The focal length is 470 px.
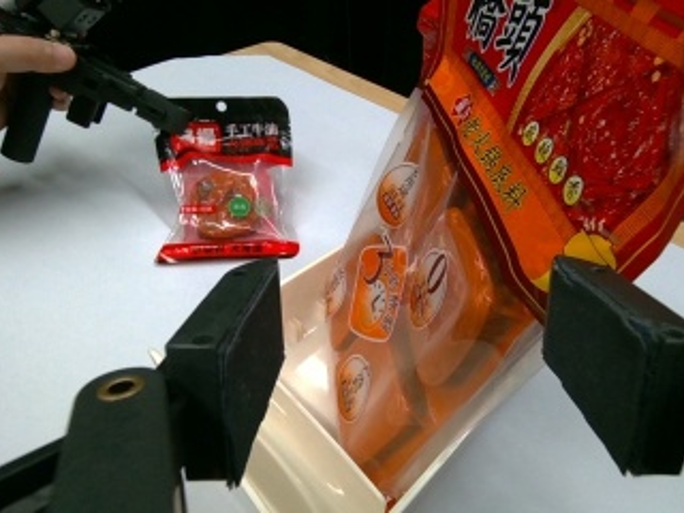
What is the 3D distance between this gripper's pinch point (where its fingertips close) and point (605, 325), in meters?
0.047

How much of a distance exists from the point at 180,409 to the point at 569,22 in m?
0.164

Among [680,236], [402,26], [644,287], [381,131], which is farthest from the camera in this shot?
[402,26]

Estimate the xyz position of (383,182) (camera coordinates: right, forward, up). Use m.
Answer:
(0.023, 0.254, 0.040)

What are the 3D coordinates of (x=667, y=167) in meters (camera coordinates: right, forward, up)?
(0.077, 0.104, 0.021)

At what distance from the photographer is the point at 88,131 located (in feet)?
1.674

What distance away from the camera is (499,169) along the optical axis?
0.172 m

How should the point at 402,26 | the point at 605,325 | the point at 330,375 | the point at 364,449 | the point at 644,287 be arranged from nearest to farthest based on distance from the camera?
1. the point at 605,325
2. the point at 364,449
3. the point at 330,375
4. the point at 644,287
5. the point at 402,26

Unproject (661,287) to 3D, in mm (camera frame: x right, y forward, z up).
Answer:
(264, 363, -26)

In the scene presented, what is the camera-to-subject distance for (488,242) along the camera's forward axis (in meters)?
0.165

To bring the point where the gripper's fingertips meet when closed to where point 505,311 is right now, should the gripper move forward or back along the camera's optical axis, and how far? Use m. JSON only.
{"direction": "forward", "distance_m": 0.038}

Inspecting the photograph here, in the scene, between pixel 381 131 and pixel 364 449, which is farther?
pixel 381 131

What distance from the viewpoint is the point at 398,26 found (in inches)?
62.71

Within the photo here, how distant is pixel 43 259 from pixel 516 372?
365 millimetres

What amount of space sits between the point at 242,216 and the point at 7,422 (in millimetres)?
202

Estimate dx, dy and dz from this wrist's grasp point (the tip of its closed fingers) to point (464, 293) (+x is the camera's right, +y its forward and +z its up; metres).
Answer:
(0.028, 0.054, -0.007)

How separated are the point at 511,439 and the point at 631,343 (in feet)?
0.771

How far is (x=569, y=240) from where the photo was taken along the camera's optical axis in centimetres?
13.0

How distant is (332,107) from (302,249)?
0.254 m

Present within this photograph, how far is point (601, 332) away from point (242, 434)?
6.1 centimetres

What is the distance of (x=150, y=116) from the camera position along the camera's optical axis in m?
0.398

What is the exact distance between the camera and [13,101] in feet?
1.253

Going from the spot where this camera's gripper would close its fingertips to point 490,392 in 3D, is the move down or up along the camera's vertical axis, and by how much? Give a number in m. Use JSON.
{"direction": "down", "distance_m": 0.041}

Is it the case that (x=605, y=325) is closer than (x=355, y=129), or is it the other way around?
(x=605, y=325)

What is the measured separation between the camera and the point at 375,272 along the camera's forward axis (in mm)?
249

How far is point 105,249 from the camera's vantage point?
0.384m

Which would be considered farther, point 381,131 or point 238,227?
point 381,131
